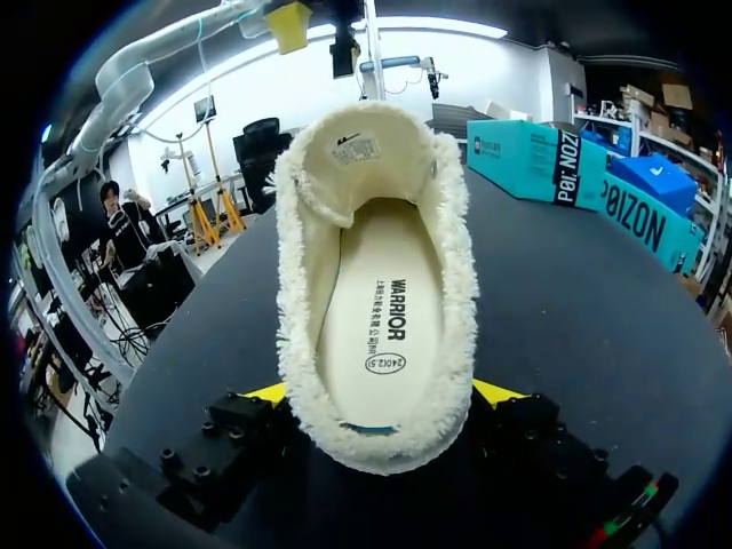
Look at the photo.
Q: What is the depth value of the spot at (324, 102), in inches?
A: Roughly 85.7 in from the viewpoint.
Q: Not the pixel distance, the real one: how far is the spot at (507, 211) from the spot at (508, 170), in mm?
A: They're about 127 mm apart.
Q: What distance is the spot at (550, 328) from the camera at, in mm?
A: Looks like 131 mm.
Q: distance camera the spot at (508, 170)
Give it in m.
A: 0.358 m.
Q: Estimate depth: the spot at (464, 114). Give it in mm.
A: Around 2289 mm.
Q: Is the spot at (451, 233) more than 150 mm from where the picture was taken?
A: No.
